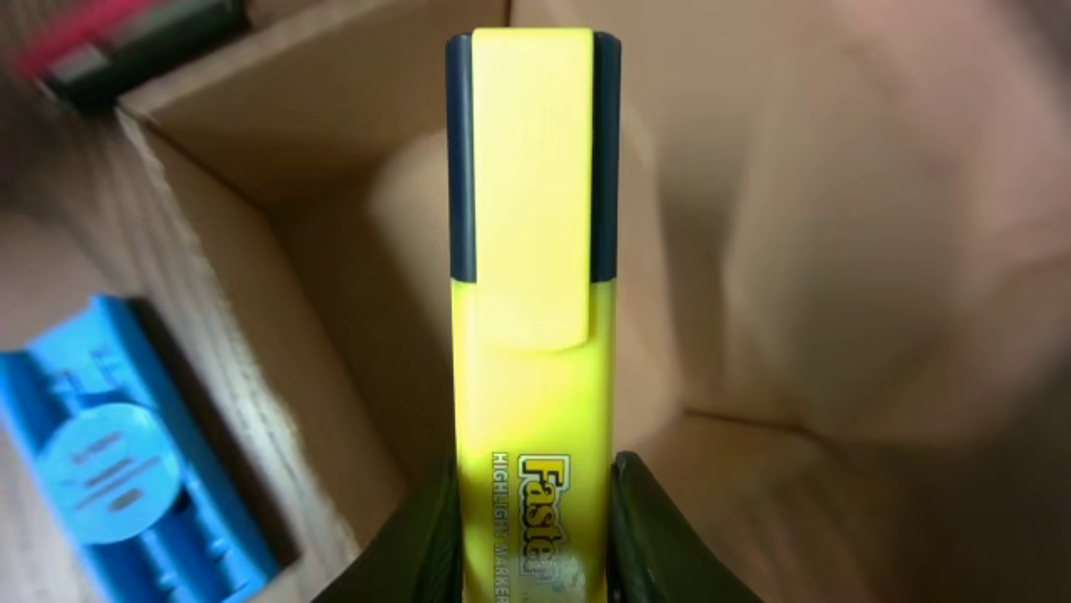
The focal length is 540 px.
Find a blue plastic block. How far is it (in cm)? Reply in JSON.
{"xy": [109, 443], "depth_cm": 21.8}
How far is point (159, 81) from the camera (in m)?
0.27
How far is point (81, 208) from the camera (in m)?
0.26
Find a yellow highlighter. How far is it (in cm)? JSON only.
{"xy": [532, 77], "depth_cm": 6.7}
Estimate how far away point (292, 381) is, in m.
0.18
